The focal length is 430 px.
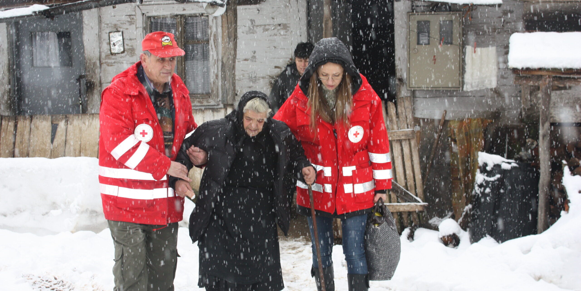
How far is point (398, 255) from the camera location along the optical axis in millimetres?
3125

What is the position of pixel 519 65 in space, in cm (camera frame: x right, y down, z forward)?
(235, -82, 442)

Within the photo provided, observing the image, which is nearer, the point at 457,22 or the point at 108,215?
the point at 108,215

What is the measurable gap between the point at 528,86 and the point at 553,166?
132 centimetres

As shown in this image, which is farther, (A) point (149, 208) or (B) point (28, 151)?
(B) point (28, 151)

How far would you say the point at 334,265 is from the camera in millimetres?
4516

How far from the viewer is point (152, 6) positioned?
6.86 m

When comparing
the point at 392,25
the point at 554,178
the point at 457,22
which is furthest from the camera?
the point at 392,25

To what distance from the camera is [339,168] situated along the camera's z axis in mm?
3057

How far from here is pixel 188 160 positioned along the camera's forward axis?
2873 mm

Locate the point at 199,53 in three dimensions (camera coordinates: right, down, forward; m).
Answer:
(-1.50, -1.52, 7.07)

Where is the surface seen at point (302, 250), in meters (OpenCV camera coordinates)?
(0.14, 1.24, 5.09)

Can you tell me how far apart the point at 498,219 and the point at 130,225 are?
4.18 metres

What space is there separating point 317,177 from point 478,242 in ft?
9.65

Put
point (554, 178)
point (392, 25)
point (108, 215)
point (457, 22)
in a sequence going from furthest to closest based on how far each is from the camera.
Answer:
point (392, 25) → point (457, 22) → point (554, 178) → point (108, 215)

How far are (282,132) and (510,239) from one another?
355 centimetres

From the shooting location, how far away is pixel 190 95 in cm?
703

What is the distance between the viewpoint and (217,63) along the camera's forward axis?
22.5ft

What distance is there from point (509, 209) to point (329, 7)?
337 centimetres

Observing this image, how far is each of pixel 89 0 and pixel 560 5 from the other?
22.0 feet

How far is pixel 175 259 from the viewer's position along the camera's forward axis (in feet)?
10.3

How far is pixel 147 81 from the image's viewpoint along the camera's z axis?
2.91 meters
